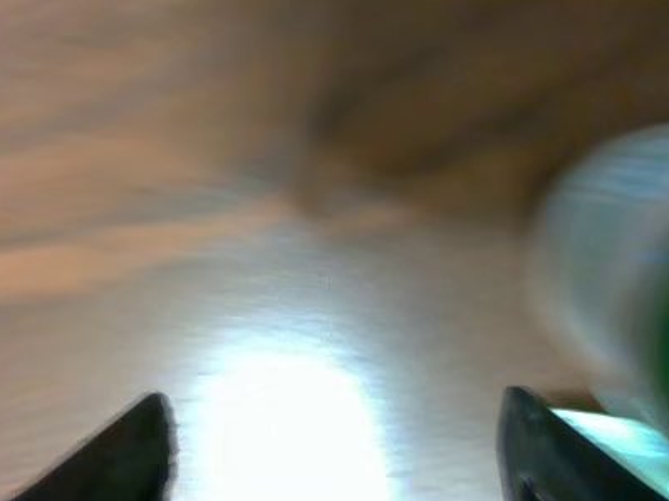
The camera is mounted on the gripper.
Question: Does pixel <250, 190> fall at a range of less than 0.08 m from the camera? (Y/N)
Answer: N

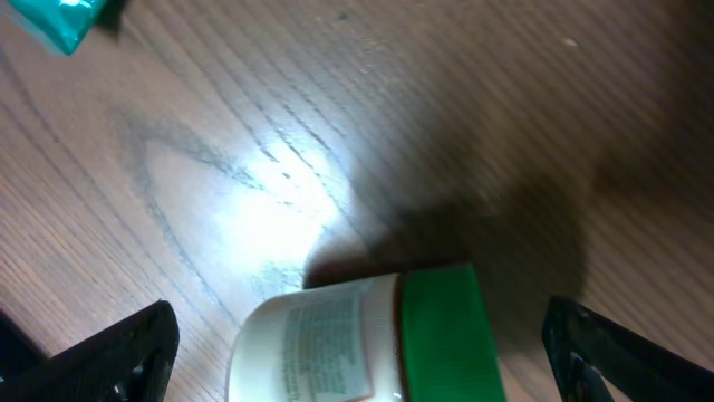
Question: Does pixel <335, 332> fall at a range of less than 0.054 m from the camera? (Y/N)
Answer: N

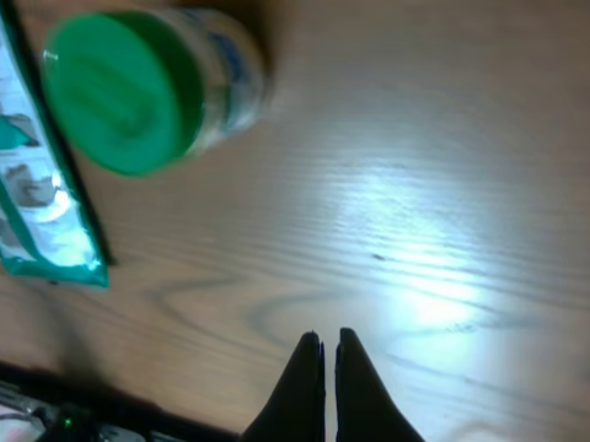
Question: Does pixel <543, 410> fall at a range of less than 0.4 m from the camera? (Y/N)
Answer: Y

